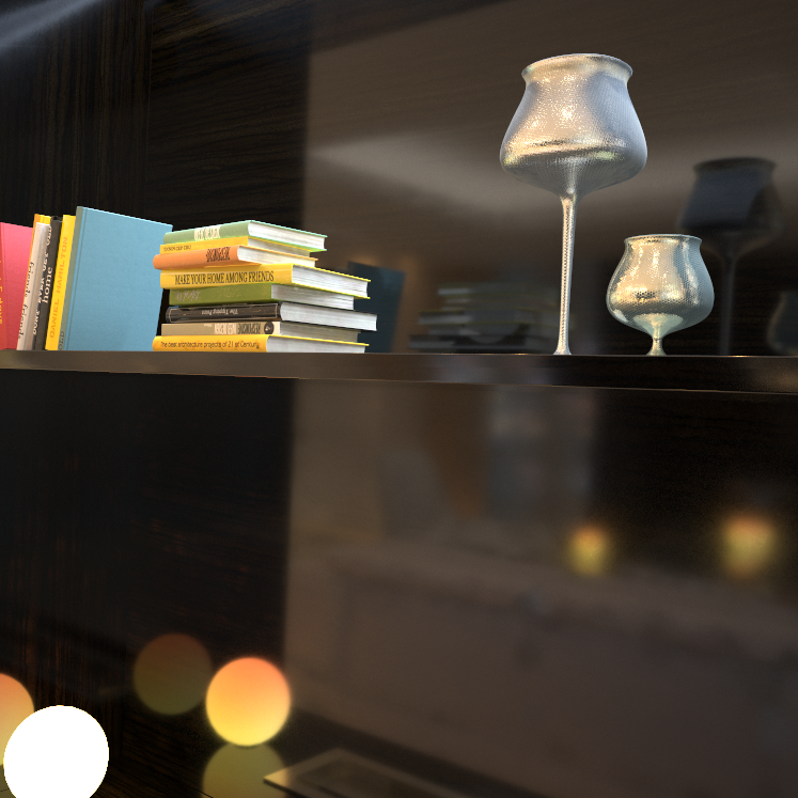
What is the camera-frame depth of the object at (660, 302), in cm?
113.3
